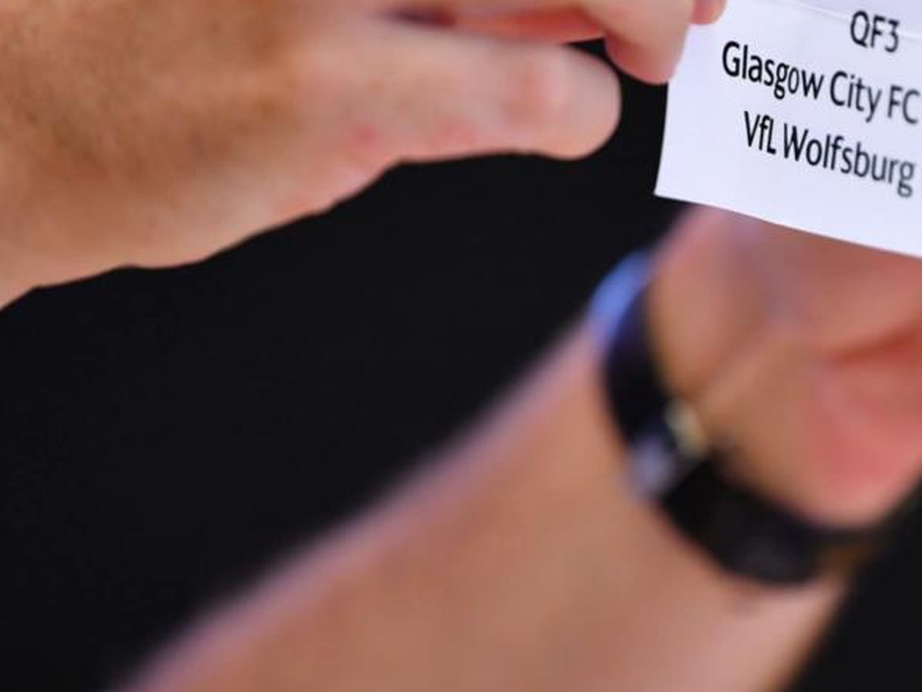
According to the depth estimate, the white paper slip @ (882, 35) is thirty-eight centimetres from the camera.
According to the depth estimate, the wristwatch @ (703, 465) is forty-nine centimetres from the camera.
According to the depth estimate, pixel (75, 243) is thirty-four centimetres from the camera.
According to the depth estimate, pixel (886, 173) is thirty-eight centimetres from the camera.
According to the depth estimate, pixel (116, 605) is fifty-four centimetres from the camera.
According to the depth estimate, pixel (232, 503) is fifty-five centimetres from the camera.
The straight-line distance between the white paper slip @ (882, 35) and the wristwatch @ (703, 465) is thirteen centimetres.
